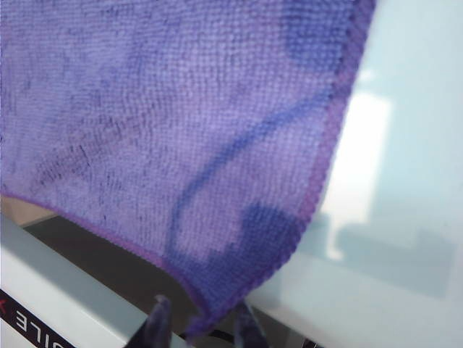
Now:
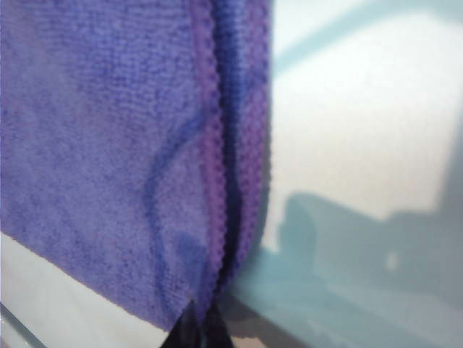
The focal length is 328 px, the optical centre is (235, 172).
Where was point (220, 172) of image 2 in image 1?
moved
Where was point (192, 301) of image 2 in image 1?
on the gripper
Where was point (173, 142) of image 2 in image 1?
moved
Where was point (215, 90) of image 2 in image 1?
moved
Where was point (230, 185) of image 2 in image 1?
moved
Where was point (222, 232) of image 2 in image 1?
moved
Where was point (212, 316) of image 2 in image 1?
on the gripper
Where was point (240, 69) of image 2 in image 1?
moved
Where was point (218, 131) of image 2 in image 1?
moved
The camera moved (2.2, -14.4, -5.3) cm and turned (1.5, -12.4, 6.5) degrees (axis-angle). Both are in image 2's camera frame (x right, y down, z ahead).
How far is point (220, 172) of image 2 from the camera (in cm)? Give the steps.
In image 1: it moved, so can't triangulate
Depth ≈ 8.2 cm
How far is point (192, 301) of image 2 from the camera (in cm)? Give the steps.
In image 1: it moves with the camera, so can't triangulate
Depth ≈ 9.4 cm
